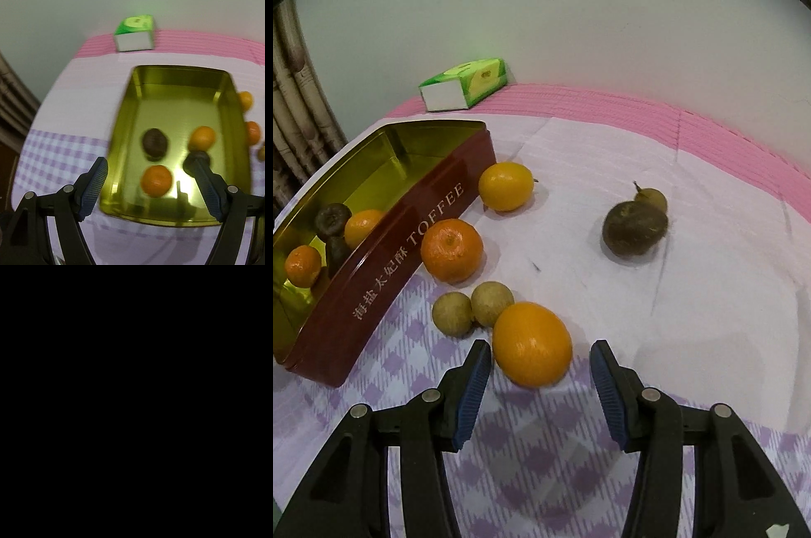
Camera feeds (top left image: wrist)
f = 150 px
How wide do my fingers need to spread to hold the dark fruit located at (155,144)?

38mm

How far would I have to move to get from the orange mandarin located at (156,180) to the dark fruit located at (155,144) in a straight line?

49mm

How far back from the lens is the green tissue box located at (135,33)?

314mm

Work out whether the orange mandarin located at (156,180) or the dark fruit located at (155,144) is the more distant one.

The dark fruit

